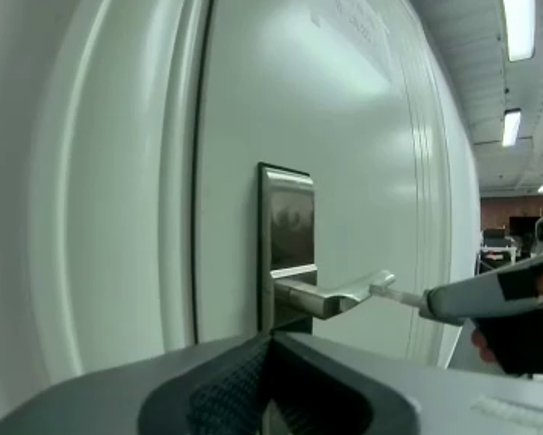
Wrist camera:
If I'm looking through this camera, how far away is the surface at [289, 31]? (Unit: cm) 24.4 cm.
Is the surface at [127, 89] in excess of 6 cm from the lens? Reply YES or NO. YES.
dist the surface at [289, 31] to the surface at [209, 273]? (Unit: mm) 294 mm.
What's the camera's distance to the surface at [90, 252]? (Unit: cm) 11.2 cm.
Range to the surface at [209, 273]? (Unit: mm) 176 mm.
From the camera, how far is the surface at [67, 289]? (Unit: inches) 3.9 in.
